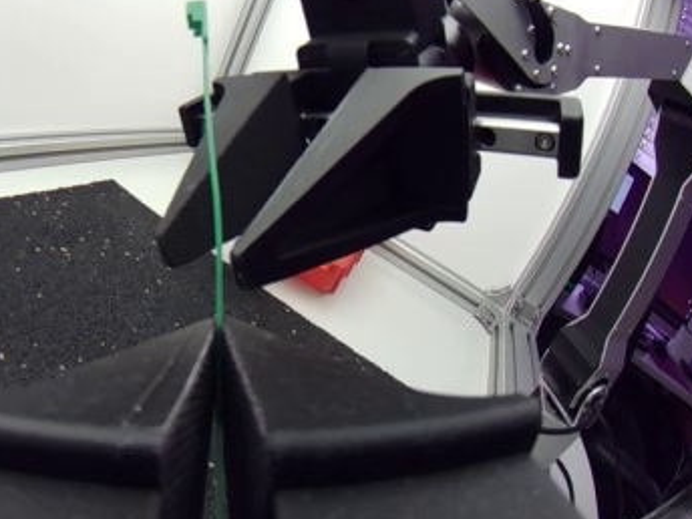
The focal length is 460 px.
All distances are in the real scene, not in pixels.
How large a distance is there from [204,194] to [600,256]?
67.47 inches

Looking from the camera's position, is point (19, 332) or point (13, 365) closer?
point (13, 365)

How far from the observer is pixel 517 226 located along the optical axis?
80.3 centimetres

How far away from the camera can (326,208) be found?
0.119 m

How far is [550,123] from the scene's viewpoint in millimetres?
135

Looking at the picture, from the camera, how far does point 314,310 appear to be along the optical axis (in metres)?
0.575

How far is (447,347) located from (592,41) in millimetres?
493

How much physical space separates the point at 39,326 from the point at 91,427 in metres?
0.341

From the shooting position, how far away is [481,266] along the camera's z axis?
2.766 ft

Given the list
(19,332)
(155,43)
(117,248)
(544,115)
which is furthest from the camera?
(155,43)

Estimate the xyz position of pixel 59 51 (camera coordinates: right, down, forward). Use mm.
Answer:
(-381, -287, 486)

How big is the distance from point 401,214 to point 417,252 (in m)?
0.729

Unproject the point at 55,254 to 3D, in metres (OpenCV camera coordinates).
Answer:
(-0.279, 0.000, 0.378)

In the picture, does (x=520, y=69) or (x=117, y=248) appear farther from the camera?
(x=117, y=248)

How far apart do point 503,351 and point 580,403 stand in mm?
305

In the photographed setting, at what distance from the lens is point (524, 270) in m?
0.813

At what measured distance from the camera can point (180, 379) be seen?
6.0 centimetres

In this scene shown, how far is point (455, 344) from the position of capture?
68.7 centimetres

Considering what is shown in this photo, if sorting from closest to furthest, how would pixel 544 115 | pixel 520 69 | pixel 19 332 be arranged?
pixel 544 115
pixel 520 69
pixel 19 332

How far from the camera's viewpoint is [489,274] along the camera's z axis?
841 millimetres

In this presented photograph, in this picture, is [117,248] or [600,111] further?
[600,111]

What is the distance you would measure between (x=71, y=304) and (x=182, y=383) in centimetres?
35.3

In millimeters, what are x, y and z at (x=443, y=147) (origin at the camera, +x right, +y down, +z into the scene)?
(30, -32, 131)
